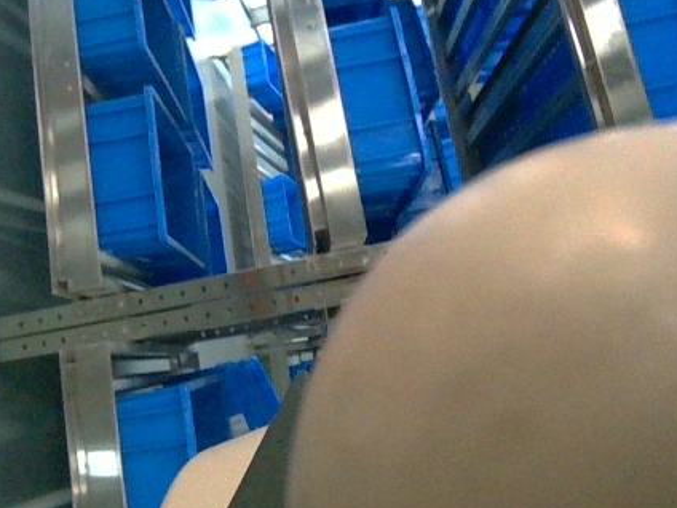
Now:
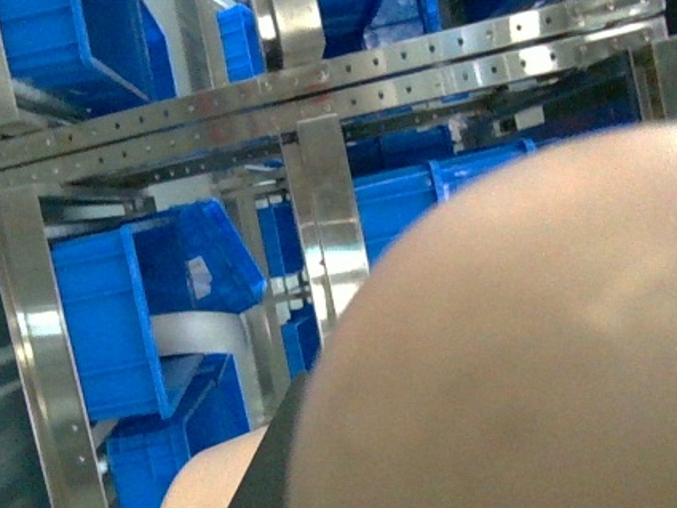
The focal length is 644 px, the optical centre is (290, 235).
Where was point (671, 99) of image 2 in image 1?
hidden
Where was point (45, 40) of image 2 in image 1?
[130, 221]
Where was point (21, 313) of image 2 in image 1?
[82, 458]
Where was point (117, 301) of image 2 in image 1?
[171, 452]
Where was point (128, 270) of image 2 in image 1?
[184, 424]
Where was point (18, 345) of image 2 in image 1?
[75, 488]
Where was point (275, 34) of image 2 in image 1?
[325, 224]
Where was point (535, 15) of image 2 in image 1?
hidden
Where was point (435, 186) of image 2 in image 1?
hidden
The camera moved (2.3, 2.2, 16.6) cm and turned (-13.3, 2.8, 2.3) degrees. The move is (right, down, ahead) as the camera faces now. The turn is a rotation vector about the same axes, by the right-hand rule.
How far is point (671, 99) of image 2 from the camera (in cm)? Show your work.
Match in image 1: hidden, so can't triangulate
Depth by eye ≈ 95.9 cm
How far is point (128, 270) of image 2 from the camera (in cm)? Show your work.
Match in image 1: (184, 424)
Lens distortion: small
Corrected for the turn = (184, 424) rotated by (13.3, -2.8, -2.3) degrees = (161, 275)
Shift in x = 161 - 128 = 33 px
Pixels from centre = 161 - 290 = -129 px
Depth = (focal length * move right - pixels from centre * move ahead) / shift = (644 * 2.3 - (-129) * 16.6) / 33 = (1481.2 - (-2141.4)) / 33 = 3622.6 / 33 = 109.8 cm
